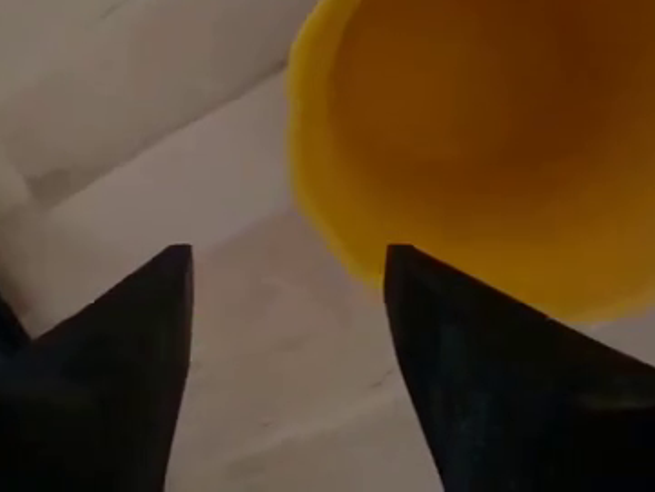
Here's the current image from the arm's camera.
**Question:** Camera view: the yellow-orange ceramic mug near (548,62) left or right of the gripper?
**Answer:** Right for the yellow-orange ceramic mug near (548,62).

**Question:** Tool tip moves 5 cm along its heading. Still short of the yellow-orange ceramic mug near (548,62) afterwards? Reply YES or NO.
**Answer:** YES.

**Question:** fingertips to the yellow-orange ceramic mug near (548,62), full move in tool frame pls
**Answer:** Go 8.5 cm to the right, 2.4 cm up and 8.8 cm forward.

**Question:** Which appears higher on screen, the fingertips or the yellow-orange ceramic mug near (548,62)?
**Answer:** In the picture, the yellow-orange ceramic mug near (548,62) appears higher than the fingertips.

